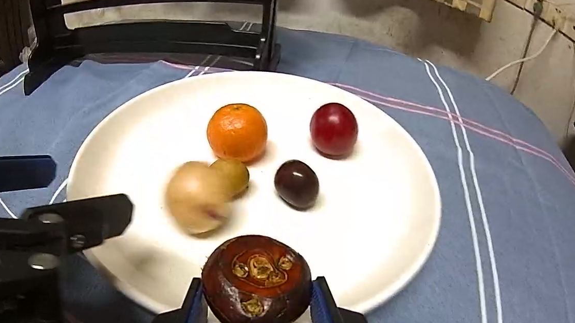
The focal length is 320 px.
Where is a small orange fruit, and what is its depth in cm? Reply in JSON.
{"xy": [238, 129], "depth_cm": 21.4}
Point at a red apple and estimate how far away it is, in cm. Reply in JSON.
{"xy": [335, 127], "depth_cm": 22.8}
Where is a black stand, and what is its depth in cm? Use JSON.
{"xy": [60, 43], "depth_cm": 36.7}
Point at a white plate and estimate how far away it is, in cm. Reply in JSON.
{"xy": [369, 231], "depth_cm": 19.6}
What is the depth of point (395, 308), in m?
0.16
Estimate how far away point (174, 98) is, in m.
0.27
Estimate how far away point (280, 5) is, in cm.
84.0
